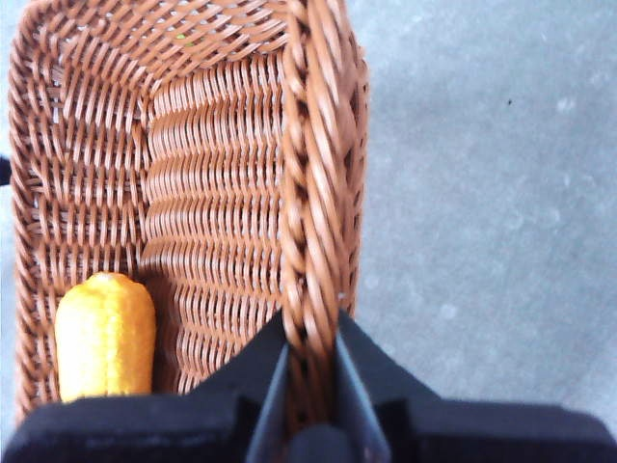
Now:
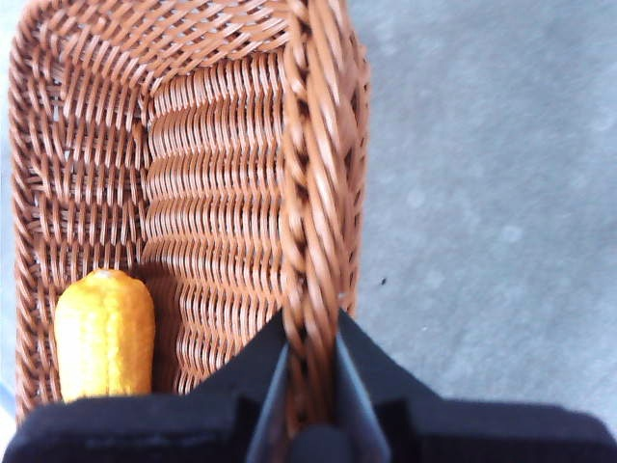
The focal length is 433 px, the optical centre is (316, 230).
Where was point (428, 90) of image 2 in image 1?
[379, 194]
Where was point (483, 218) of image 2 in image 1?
[425, 298]
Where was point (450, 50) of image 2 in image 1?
[396, 164]
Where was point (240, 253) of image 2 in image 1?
moved
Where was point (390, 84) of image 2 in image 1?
hidden
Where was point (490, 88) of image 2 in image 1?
[427, 194]
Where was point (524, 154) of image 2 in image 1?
[455, 246]
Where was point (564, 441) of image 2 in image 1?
on the gripper
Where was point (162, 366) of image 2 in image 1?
moved
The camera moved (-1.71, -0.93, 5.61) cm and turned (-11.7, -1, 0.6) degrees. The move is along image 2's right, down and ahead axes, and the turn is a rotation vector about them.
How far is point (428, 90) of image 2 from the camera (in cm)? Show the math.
In image 1: (379, 194)
Lens distortion: small
With the camera's turn undone = (379, 194) rotated by (11.7, 1, -0.6) degrees = (389, 101)
Shift in x = 389 − 428 = -39 px
Pixels from centre = 389 − 316 = 73 px
Depth = (focal length × move right − pixels from centre × move ahead) ÷ shift = (433 × (-1.71) − 73 × 5.61) ÷ (-39) = (-740.43 − 409.53) ÷ (-39) = -1149.96 ÷ (-39) = 29.5 cm
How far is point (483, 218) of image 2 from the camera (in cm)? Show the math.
In image 1: (425, 298)
Lens distortion: small
With the camera's turn undone = (425, 298) rotated by (11.7, 1, -0.6) degrees = (432, 208)
Shift in x = 432 − 483 = -51 px
Pixels from centre = 432 − 316 = 116 px
Depth = (focal length × move right − pixels from centre × move ahead) ÷ shift = (433 × (-1.71) − 116 × 5.61) ÷ (-51) = (-740.43 − 650.76) ÷ (-51) = -1391.19 ÷ (-51) = 27.3 cm
